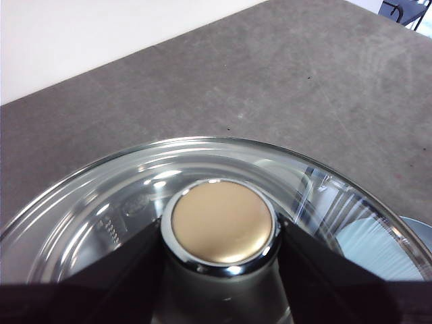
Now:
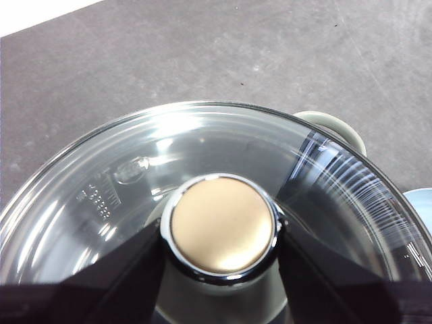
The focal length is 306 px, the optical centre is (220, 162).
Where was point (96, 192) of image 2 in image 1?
[109, 221]
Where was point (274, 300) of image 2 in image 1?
moved
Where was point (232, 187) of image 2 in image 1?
moved
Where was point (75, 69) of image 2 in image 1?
[90, 120]
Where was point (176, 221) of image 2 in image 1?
moved
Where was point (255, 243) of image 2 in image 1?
moved
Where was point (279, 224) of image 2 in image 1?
on the gripper
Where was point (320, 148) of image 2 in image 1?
moved
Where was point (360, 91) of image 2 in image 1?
[328, 133]
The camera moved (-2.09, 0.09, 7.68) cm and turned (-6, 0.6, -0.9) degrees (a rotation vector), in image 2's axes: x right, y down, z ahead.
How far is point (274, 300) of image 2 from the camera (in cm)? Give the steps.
In image 1: it moved, so can't triangulate
Estimated depth ≈ 11.6 cm
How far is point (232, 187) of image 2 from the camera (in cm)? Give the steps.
In image 1: it moved, so can't triangulate
Estimated depth ≈ 11.3 cm
